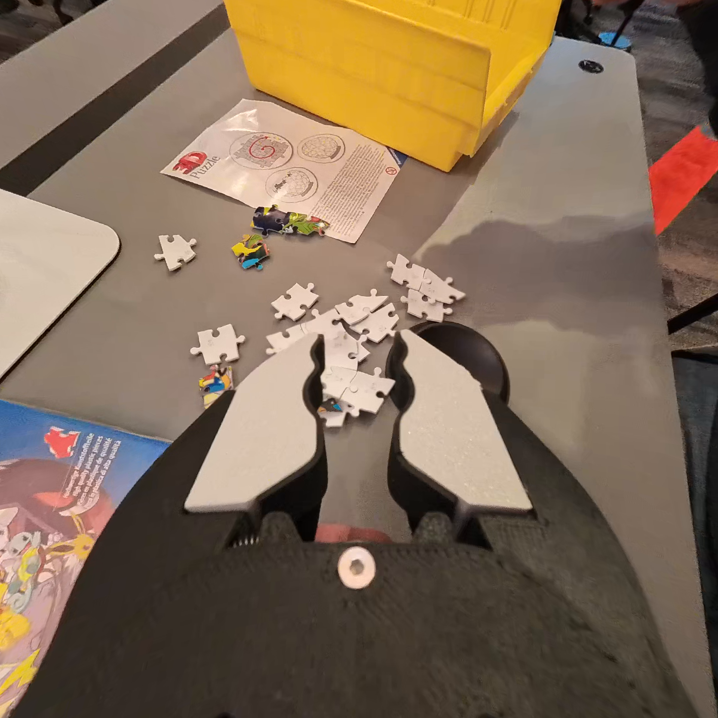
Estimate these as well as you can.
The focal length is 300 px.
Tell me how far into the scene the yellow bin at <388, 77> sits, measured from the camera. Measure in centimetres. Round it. approximately 27 cm
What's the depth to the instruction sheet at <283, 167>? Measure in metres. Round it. approximately 0.31 m
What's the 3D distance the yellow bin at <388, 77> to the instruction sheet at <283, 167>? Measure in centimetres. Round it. approximately 12 cm
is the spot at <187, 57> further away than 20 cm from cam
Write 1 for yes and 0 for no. 1
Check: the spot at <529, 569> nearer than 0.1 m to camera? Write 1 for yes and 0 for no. 1
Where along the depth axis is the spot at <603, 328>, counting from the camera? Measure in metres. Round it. approximately 0.25 m
